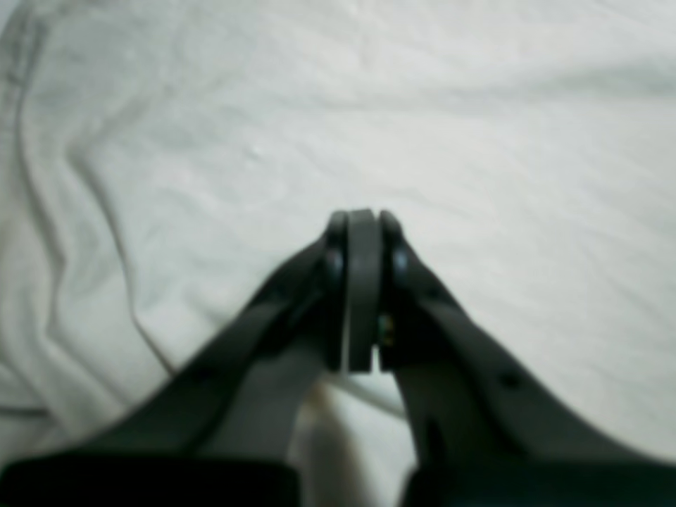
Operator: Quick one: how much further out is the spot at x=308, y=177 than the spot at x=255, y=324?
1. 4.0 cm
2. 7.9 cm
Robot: 2
